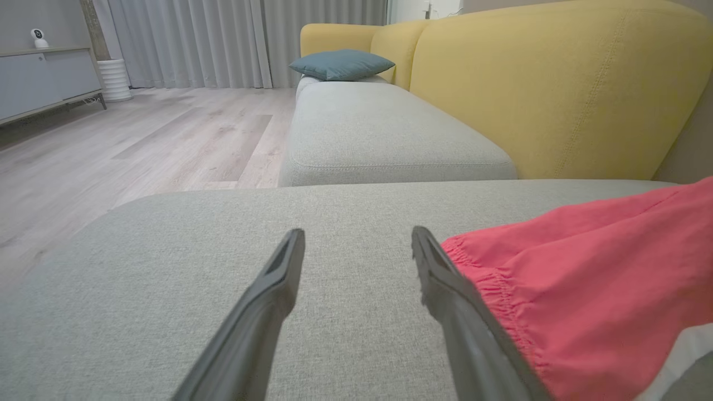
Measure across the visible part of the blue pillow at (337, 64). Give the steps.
Physical size ≈ 65.1 cm
Opposite edges: (289, 64), (394, 64)
Size in pixels = 394 - 289 = 105 px
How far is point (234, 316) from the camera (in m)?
0.067
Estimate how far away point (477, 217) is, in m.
0.324
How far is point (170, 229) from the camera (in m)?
0.305
